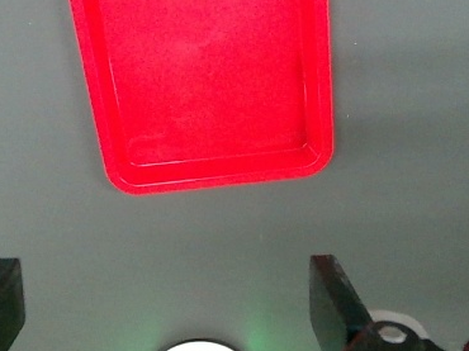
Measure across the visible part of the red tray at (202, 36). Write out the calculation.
Physical span ≈ 26.6 cm
Edges: (78, 51), (328, 16)
Span in pixels = √((328 - 78)² + (51 - 16)²) = 252 px
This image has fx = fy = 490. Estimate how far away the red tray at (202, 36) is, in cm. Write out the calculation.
Distance from the camera = focal length · physical span / span in pixels = 490 · 26.6 / 252 = 51.7 cm
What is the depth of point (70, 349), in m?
0.689
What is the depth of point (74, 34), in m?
0.543
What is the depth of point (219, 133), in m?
0.581
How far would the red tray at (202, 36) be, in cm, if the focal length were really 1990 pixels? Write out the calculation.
Distance from the camera = focal length · physical span / span in pixels = 1990 · 26.6 / 252 = 210.1 cm
